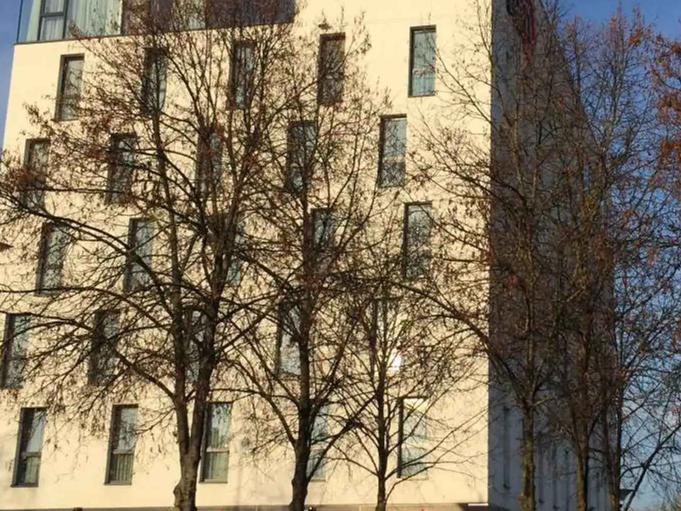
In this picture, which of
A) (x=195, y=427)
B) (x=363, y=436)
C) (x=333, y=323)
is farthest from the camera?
(x=363, y=436)

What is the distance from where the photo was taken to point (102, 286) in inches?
834

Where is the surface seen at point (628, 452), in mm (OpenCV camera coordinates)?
(6249, 4313, 24709)

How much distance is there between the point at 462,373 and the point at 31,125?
2417 cm

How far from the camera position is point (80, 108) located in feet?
64.7

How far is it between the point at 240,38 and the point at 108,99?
2.46m

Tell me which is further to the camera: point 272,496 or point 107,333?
point 272,496

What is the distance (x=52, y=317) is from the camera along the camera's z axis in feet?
62.8

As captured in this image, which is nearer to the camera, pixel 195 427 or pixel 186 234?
pixel 195 427

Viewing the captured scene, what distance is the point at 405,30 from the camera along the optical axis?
36.8 meters

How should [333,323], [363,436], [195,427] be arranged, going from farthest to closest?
[363,436], [333,323], [195,427]

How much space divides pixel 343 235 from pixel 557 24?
5356 millimetres

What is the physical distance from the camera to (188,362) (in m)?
18.6

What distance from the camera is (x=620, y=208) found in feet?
64.4

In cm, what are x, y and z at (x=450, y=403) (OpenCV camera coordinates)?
(316, 425, 3324)

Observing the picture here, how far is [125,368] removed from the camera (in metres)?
19.0

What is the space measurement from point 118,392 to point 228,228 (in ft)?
13.1

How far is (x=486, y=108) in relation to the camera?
2565 centimetres

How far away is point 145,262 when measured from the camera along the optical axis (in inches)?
799

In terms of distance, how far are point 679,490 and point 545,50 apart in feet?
39.9

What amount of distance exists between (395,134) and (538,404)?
892cm

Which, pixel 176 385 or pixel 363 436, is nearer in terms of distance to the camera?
pixel 176 385

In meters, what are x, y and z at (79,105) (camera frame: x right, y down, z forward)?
(-4.31, -2.52, 20.08)
